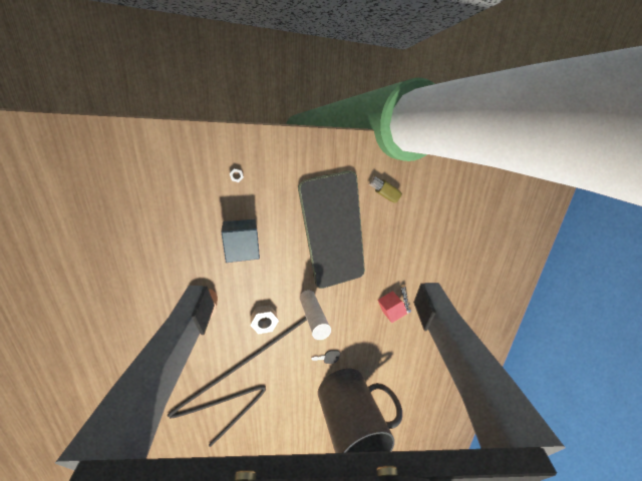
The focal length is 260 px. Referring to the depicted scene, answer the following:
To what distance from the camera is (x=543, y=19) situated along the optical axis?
1.00 metres

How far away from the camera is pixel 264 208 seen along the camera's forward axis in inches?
12.28

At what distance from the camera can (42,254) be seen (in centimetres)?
26.5

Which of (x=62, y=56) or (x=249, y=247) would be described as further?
(x=62, y=56)

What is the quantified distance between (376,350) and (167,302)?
13.63 inches

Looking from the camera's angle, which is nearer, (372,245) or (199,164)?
(199,164)

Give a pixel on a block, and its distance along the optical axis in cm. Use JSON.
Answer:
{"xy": [240, 241], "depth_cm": 28.0}

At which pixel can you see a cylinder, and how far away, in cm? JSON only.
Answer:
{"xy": [315, 316], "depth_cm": 32.2}

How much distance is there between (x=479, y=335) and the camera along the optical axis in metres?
0.54

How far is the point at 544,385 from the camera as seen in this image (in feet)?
1.82

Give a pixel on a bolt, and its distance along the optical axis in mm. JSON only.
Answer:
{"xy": [405, 299], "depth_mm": 424}

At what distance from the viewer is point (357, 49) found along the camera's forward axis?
0.86 m

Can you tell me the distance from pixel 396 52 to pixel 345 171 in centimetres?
84.6

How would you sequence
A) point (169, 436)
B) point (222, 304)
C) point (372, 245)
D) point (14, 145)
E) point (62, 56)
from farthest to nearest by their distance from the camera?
1. point (62, 56)
2. point (169, 436)
3. point (372, 245)
4. point (222, 304)
5. point (14, 145)

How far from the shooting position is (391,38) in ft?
2.65

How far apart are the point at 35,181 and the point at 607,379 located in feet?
2.79

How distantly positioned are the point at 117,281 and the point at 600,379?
777mm

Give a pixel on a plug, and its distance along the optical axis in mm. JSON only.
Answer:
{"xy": [385, 189], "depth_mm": 333}

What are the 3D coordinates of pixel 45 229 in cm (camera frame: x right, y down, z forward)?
(-27.4, -1.0, 25.8)

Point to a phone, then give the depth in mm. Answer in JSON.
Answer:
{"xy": [333, 226], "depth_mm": 338}

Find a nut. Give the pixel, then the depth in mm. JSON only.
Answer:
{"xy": [233, 177], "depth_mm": 283}

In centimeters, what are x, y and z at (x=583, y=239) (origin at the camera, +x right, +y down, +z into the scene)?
(47.9, -0.1, 47.2)

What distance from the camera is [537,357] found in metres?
0.56
